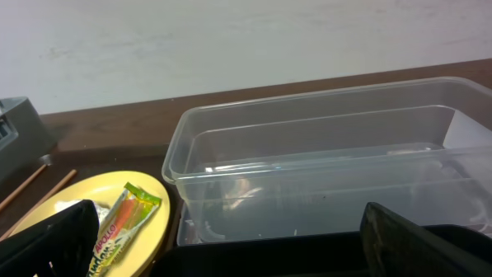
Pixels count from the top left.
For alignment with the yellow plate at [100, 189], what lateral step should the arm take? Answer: 0.174 m left.
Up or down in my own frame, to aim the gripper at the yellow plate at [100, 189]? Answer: Down.
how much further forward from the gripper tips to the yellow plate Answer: Approximately 0.225 m.
